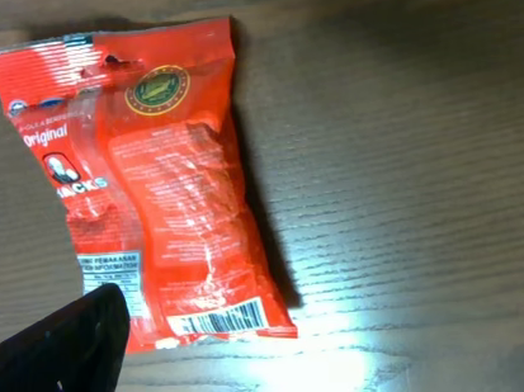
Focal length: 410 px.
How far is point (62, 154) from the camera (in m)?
0.182
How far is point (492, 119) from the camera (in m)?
0.201
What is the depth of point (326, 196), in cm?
21.0
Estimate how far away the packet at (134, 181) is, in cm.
19.4
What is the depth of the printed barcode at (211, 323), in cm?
19.4
